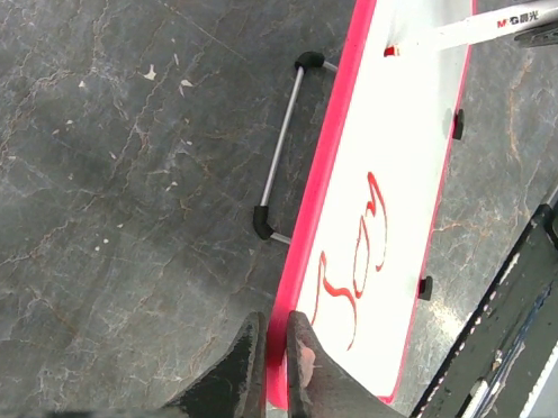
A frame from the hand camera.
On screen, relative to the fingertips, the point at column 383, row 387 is lower.
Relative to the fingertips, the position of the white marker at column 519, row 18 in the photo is higher.
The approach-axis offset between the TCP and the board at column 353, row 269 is 4.7 cm.
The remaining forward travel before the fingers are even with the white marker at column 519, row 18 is 10.0 cm.
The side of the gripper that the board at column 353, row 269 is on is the right.
